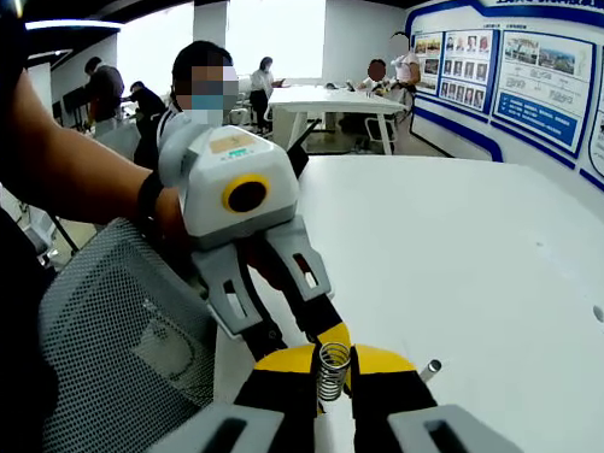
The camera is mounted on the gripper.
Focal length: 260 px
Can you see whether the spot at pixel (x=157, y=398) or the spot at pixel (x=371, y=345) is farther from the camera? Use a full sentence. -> Of the spot at pixel (x=157, y=398) and the spot at pixel (x=371, y=345), the more distant from the viewpoint is the spot at pixel (x=371, y=345).
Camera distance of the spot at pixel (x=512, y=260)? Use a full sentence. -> From the viewpoint of this photo, the spot at pixel (x=512, y=260) is 32.8cm away.
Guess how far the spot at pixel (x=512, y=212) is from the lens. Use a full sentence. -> The distance between the camera and the spot at pixel (x=512, y=212) comes out to 45.9cm.
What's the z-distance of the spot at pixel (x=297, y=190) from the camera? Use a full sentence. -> The distance between the camera and the spot at pixel (x=297, y=190) comes out to 16.5cm.
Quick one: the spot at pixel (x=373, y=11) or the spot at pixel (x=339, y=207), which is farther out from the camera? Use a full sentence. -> Between the spot at pixel (x=339, y=207) and the spot at pixel (x=373, y=11), the greater distance from the camera belongs to the spot at pixel (x=373, y=11).
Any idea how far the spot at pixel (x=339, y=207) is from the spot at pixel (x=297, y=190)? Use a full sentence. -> The distance separating the spot at pixel (x=339, y=207) and the spot at pixel (x=297, y=190) is roughly 32.4cm.
